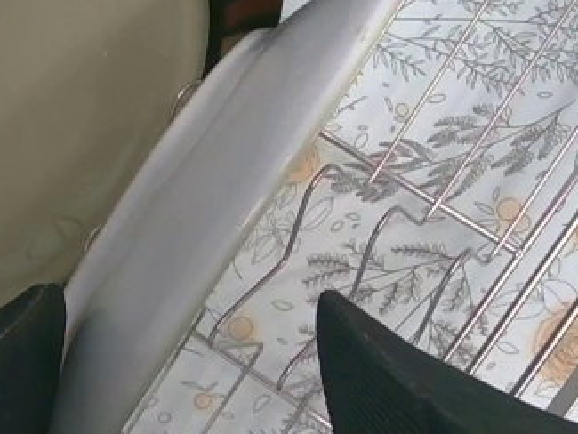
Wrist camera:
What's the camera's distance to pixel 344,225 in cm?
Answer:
~34.3 cm.
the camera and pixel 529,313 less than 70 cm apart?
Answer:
Yep.
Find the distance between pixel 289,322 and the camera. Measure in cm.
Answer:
~34.8 cm.
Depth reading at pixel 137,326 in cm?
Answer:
~12.6 cm.
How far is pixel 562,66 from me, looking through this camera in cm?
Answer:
~33.4 cm.
